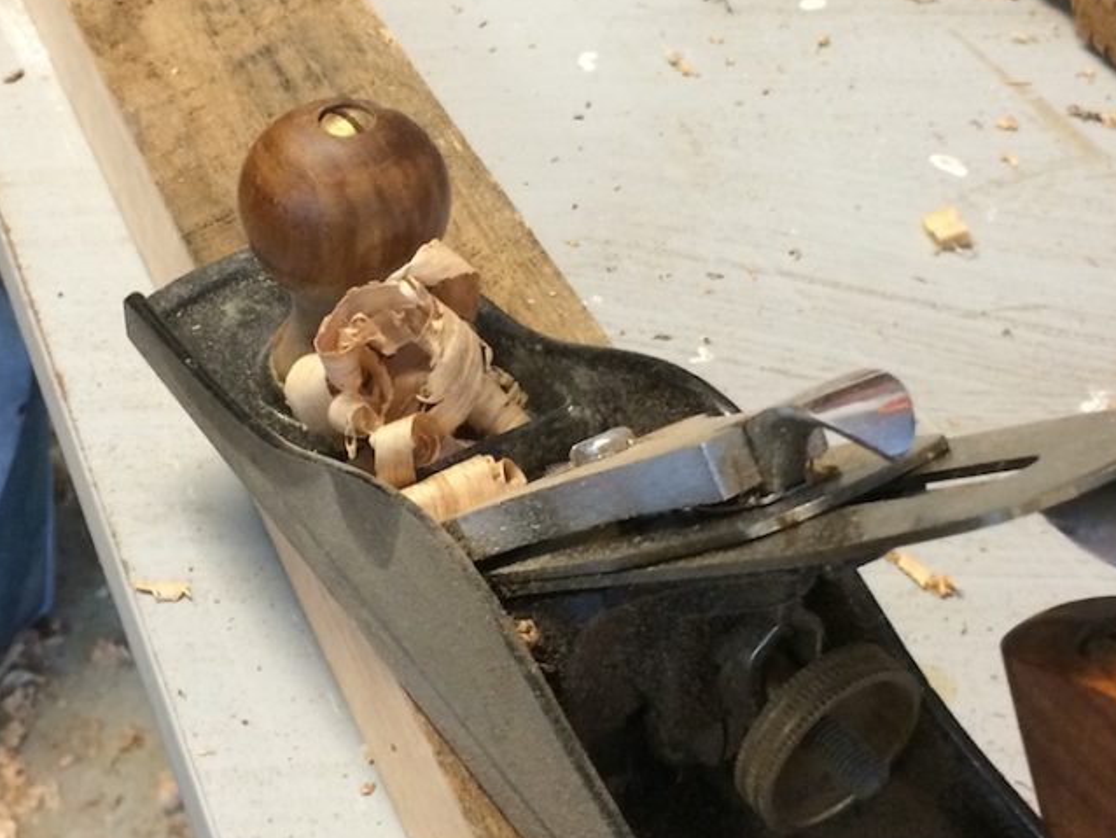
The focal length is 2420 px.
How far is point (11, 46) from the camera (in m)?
0.635
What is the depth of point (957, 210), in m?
0.619
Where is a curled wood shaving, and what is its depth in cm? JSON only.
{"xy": [413, 361], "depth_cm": 45.2}
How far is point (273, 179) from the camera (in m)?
0.445
